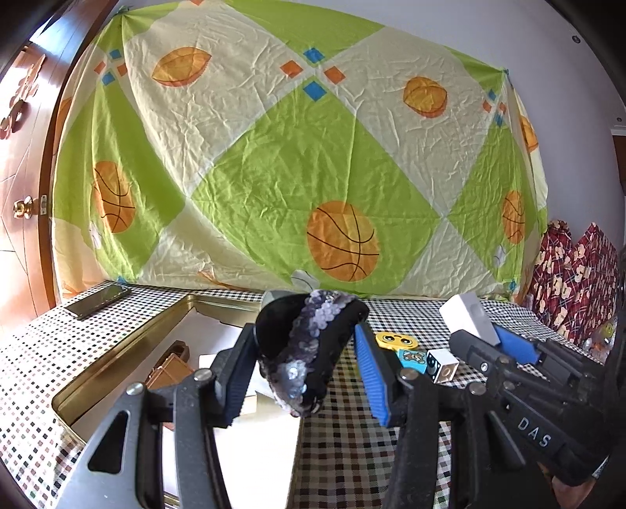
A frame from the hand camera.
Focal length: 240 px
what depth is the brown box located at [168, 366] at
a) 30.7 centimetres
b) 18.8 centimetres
b) 18.8 centimetres
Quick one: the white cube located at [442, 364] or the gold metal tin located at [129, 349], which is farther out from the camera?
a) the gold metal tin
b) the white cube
b) the white cube
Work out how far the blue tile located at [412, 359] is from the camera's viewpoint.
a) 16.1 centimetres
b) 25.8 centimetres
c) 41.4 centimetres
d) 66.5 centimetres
b) 25.8 centimetres
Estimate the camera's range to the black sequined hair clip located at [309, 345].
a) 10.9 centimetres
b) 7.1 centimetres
a) 10.9 centimetres
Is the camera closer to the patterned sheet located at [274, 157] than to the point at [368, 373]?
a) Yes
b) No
b) No
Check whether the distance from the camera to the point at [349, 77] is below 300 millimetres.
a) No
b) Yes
a) No
